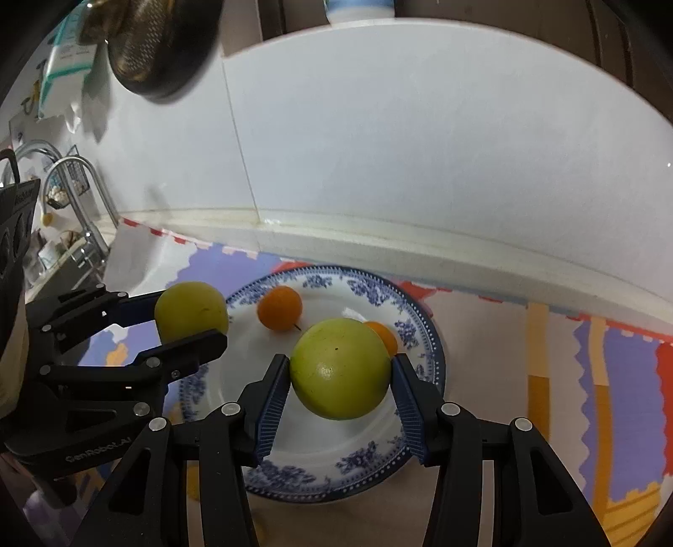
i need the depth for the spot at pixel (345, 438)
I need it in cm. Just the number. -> 15.4
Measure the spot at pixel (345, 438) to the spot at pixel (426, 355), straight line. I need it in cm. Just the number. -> 8.6
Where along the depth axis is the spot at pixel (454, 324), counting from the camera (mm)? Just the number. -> 211
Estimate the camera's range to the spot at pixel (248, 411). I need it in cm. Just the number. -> 7.2
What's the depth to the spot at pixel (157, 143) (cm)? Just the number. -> 25.8
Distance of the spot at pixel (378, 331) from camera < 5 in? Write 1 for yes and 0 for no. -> 0
